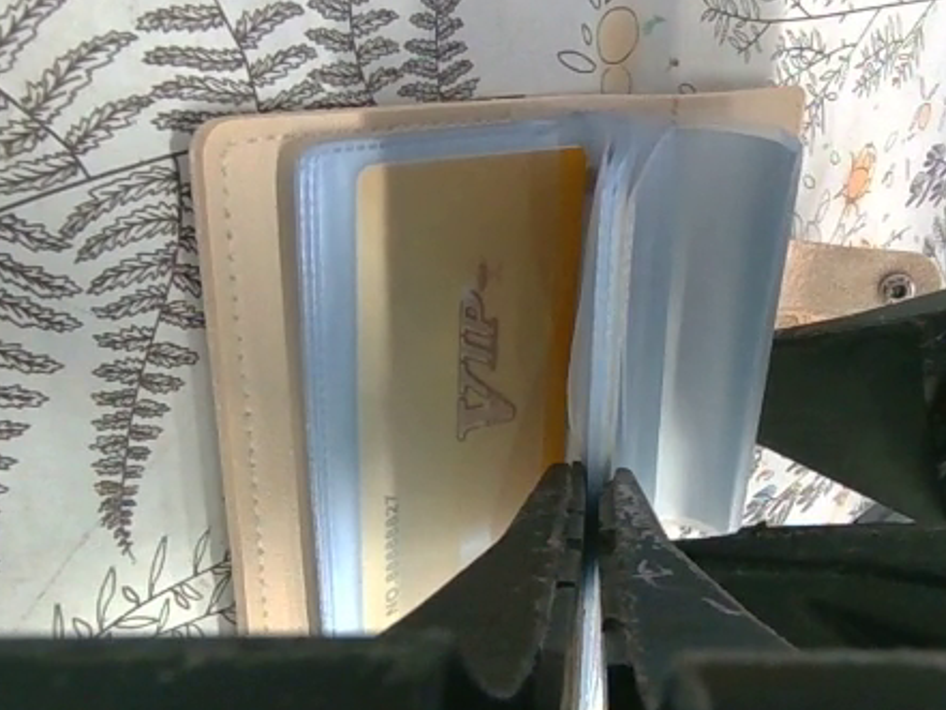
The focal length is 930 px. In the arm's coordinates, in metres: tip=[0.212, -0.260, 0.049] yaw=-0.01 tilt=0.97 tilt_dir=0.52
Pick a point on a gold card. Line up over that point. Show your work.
Gold card: pixel (468, 222)
Spot straight below the gripper: (483, 439)
Offset right in the picture ≈ 0.000 m
Offset up in the picture ≈ 0.040 m
Picture right, in the arm's axes = (cos(yaw), sin(yaw)) = (cos(-0.01), sin(-0.01)) = (1.000, -0.010)
Picture up, in the arm's axes = (-sin(yaw), cos(yaw)) = (0.010, 1.000)
Move = offset right × picture right + offset up × picture up = 0.000 × (1.000, -0.010) + 0.040 × (0.010, 1.000) = (0.000, 0.040) m
Target = tip + move = (0.212, -0.260) + (0.000, 0.040) = (0.212, -0.220) m
Distance to move = √(0.000² + 0.040²) = 0.040 m
Already lined up (within 0.02 m)? 0.040 ≥ 0.02, so no
